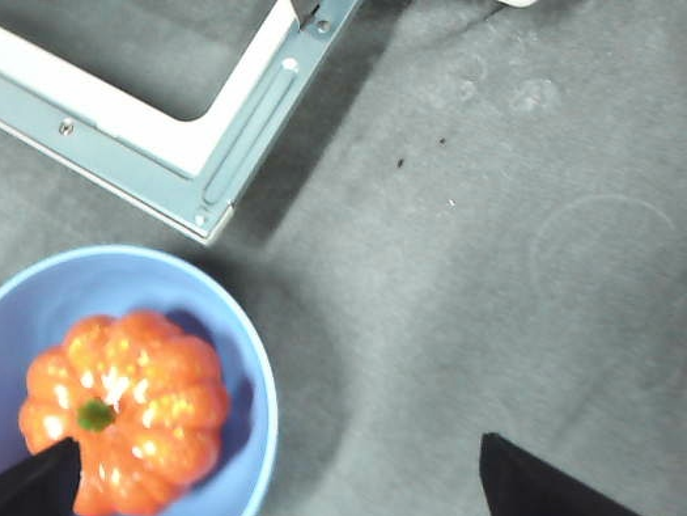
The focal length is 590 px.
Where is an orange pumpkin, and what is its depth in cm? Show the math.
Location: (130, 385)
Edges: (69, 330), (187, 488)
Apparent span = √((187 − 69)² + (488 − 330)²) = 197 px
Actual span ≈ 7.8 cm
Depth = focal length × actual span ÷ apparent span = 590 × 7.8 ÷ 197 = 23.4 cm
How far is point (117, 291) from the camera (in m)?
0.269
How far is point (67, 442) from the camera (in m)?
0.119
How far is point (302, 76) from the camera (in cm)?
25.2
